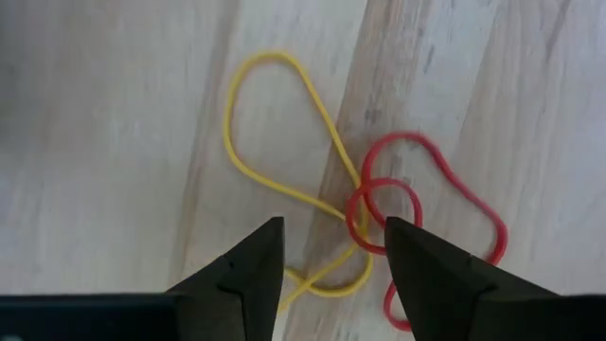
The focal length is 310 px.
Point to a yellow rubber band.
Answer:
(275, 162)

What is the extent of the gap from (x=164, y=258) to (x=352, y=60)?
0.329 ft

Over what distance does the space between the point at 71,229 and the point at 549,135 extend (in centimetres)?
18.4

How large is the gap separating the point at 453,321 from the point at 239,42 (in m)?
0.102

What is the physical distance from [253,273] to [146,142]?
0.227ft

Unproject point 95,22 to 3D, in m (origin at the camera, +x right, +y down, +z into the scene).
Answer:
(-0.069, -0.050, 0.100)

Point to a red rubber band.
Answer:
[427, 218]

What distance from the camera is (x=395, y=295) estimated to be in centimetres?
12.4

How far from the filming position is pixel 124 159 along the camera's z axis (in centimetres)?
10.8

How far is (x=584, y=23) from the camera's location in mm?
112

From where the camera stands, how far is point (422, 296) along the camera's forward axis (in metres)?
0.078

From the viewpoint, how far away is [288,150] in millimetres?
111

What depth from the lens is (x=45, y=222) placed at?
0.359 feet

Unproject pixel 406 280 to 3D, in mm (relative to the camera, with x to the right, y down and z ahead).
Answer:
(29, 31, 88)

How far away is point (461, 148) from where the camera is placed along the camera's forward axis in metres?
0.116

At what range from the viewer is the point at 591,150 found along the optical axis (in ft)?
0.394
